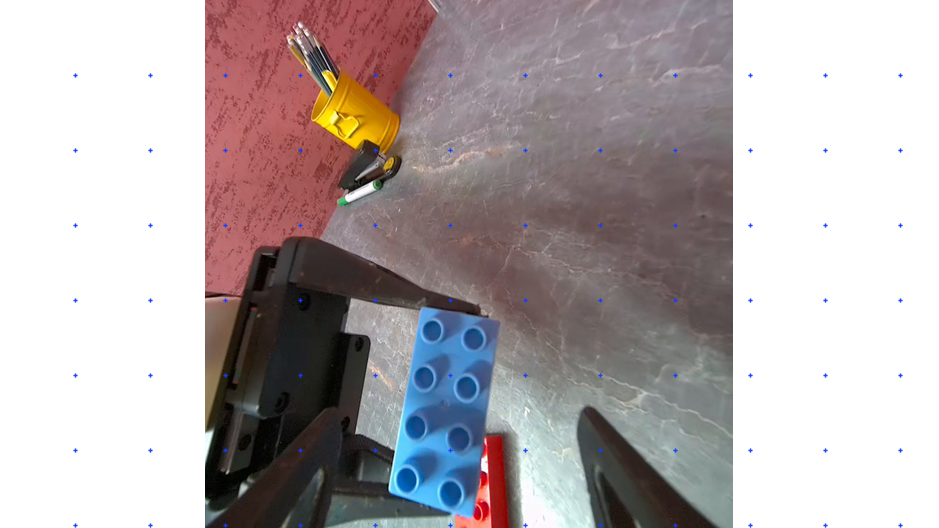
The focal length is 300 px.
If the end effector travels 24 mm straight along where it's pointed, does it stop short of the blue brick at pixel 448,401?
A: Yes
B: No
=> B
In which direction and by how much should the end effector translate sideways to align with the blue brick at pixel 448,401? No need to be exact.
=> Left 4 mm.
